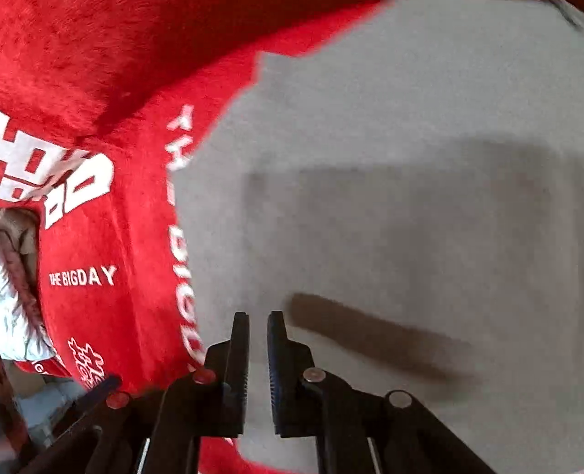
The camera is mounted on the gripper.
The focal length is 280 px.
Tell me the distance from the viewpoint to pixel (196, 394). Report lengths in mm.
I'd estimate 69 mm.

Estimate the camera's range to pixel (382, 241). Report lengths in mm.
Somewhere near 127 mm.

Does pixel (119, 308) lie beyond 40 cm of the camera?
no

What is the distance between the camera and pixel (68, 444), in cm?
It's 4.0 cm away.

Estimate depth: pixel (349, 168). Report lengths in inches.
That's 5.2 in.

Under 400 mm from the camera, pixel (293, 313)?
yes

